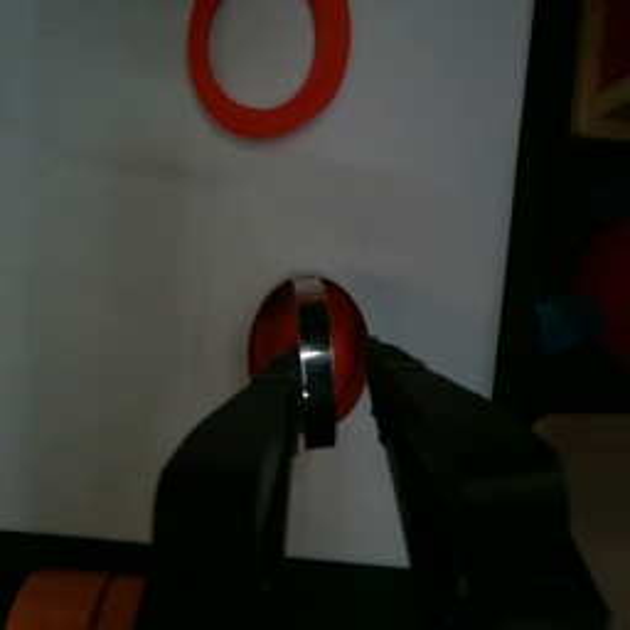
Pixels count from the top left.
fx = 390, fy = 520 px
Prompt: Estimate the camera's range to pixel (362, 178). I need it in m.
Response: Roughly 0.194 meters.

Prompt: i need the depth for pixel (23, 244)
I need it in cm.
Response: 18.4 centimeters or so.

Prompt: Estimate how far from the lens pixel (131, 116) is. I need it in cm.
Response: The depth is 18.4 centimeters.

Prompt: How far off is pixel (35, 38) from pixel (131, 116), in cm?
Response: My estimate is 4.9 centimeters.

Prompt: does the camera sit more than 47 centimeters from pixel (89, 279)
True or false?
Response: false

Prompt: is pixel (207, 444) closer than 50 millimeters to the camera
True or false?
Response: false

